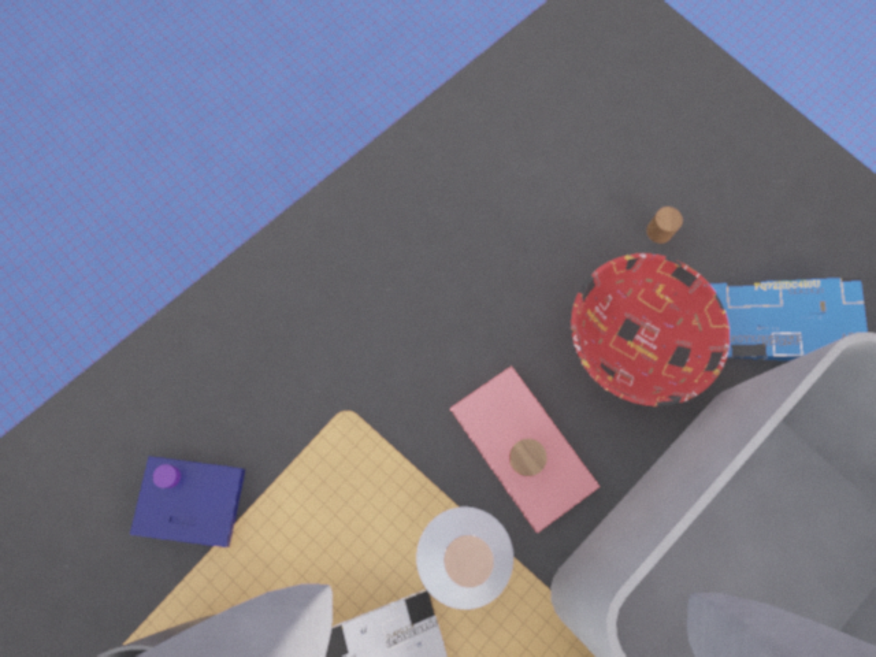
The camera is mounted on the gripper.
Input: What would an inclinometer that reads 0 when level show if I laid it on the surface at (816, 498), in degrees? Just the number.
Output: 0
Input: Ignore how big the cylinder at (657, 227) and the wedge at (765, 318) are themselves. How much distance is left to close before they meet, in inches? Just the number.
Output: 2.2
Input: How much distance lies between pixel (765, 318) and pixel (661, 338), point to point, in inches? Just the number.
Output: 3.7
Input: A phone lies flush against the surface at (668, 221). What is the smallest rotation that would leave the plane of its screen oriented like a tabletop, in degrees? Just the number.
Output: 0
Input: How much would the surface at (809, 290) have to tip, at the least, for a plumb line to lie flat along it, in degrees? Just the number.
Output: 73
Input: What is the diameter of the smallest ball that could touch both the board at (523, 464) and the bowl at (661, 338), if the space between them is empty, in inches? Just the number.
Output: 2.1
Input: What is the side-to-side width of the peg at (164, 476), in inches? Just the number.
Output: 0.7
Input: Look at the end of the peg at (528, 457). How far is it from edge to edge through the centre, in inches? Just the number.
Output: 1.2
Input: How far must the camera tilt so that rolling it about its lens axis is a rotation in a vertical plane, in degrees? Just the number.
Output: 74
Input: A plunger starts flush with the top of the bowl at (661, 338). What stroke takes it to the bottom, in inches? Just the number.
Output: 1.7
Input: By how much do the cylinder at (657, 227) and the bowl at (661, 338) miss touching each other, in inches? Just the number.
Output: 1.5
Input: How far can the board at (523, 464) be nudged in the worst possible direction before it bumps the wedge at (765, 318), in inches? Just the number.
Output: 6.2
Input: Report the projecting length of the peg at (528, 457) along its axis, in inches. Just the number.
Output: 0.4
